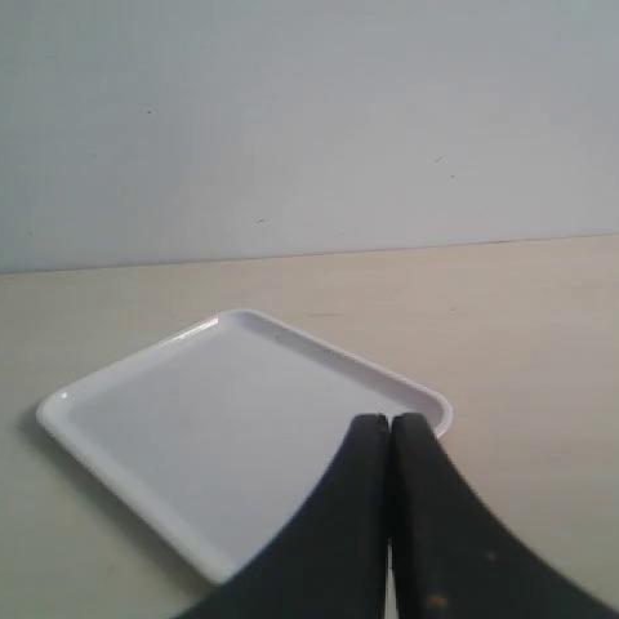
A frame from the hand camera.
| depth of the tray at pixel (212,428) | 45.0 centimetres. |
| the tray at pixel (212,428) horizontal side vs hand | Left. |
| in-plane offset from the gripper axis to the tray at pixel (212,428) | Left: 12.0 centimetres and down: 17.9 centimetres. |
